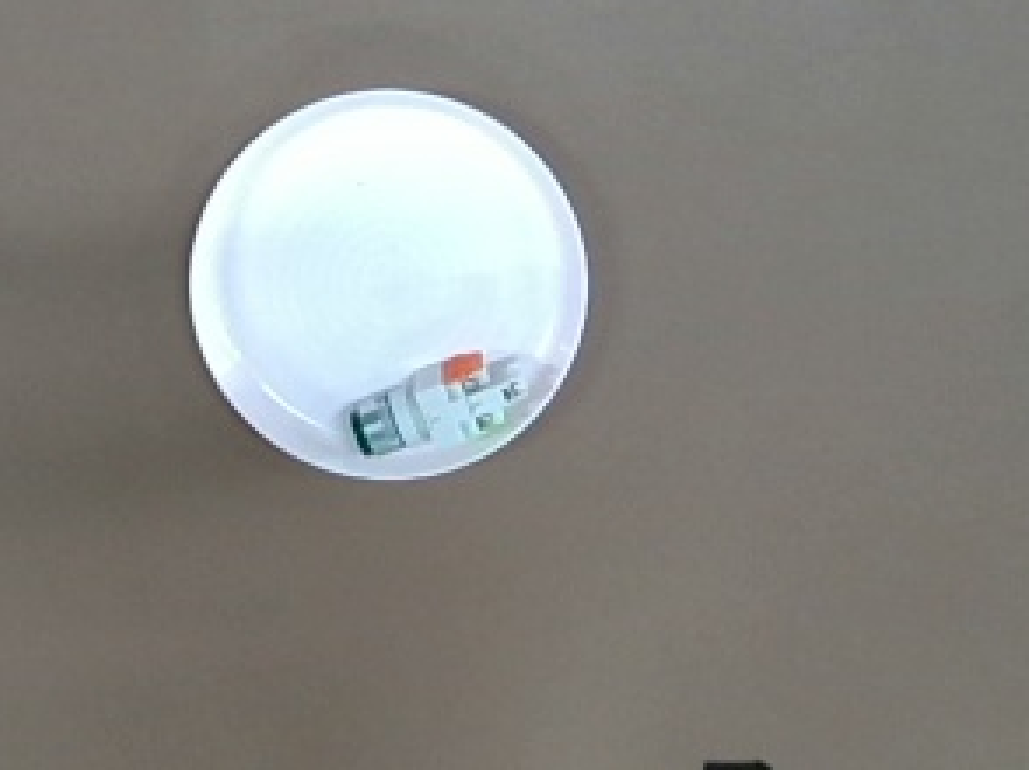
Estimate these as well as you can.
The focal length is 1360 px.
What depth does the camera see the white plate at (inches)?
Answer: The white plate sits 25.1 in from the camera.
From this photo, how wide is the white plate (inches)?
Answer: From the image, the width of the white plate is estimated at 7.3 in.
